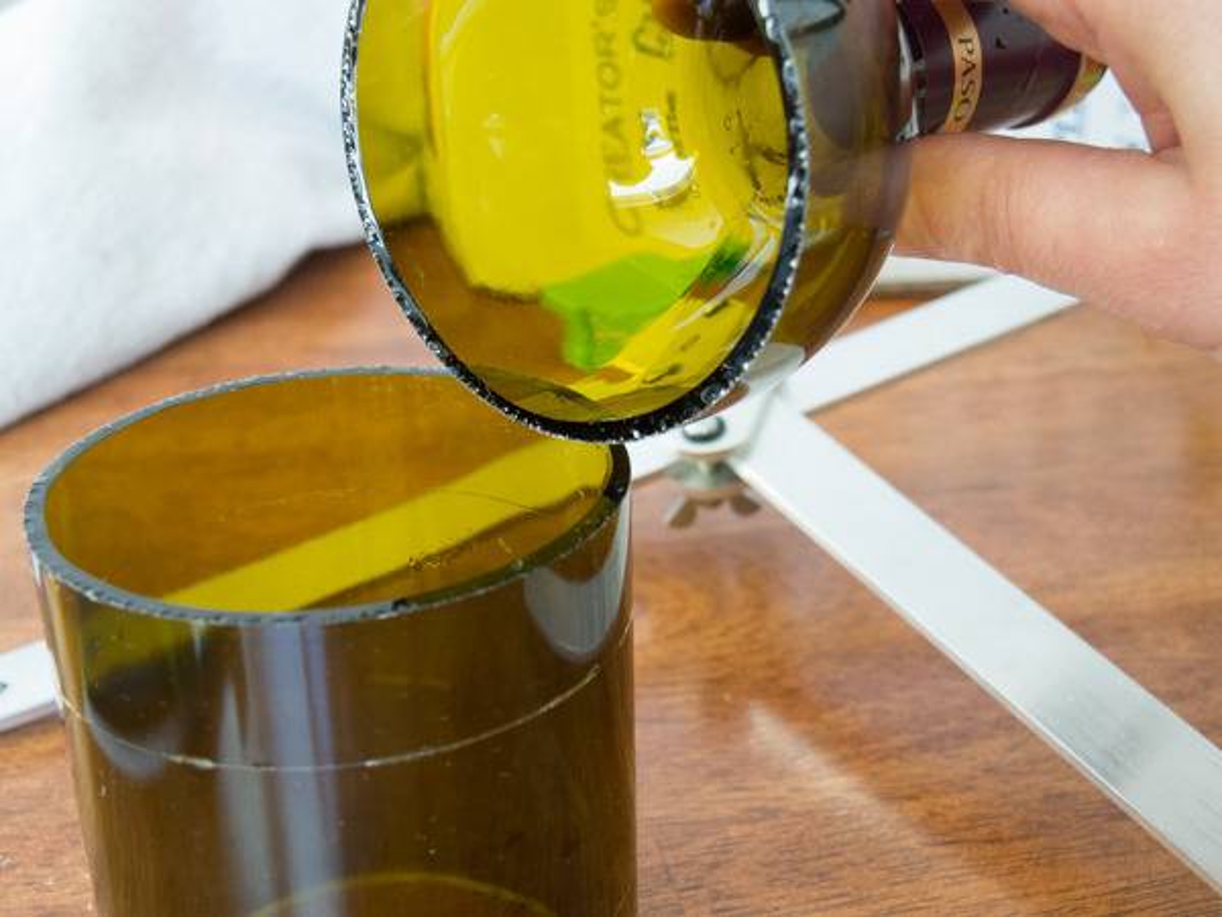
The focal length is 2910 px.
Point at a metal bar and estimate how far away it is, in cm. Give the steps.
Pixel: (921, 339)
Opposite edges: (787, 392), (1068, 296)
Span in the image = √((1068 - 787)² + (392 - 296)²) = 297 px
Real span ≈ 6.0 cm
Depth = focal length × real span / span in the image = 2910 × 6.0 / 297 = 58.8 cm
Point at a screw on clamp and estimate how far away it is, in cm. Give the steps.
Pixel: (707, 492)
Opposite edges: (683, 492), (750, 492)
Span in the image = 750 - 683 = 67 px
Real span ≈ 1.2 cm
Depth = focal length × real span / span in the image = 2910 × 1.2 / 67 = 52.1 cm
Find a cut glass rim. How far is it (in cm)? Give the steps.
Pixel: (302, 616)
Opposite edges: (25, 526), (612, 522)
Span in the image = √((612 - 25)² + (526 - 522)²) = 587 px
Real span ≈ 7.3 cm
Depth = focal length × real span / span in the image = 2910 × 7.3 / 587 = 36.2 cm
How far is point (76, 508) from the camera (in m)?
0.382
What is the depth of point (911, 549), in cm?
49.9
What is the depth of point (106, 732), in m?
0.366
